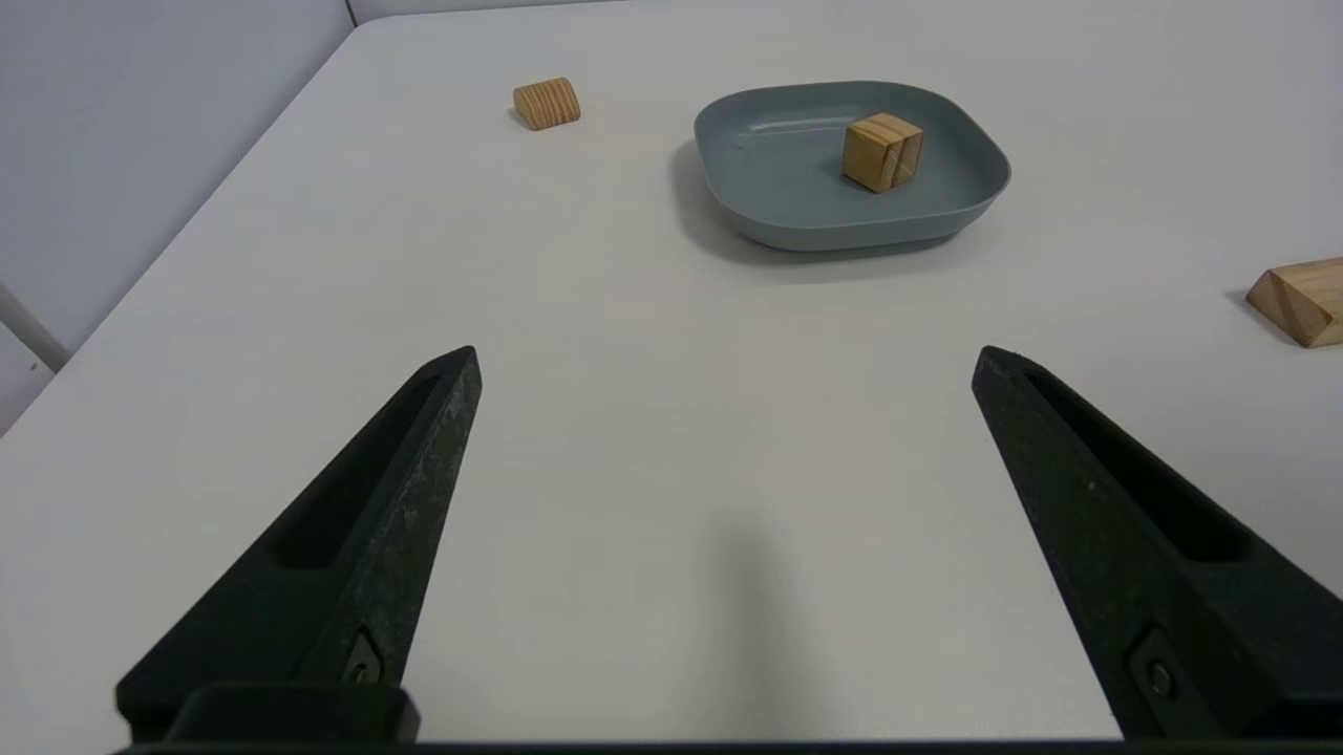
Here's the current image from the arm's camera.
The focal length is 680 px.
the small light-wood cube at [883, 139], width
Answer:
About 0.035 m
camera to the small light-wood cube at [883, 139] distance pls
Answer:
About 0.306 m
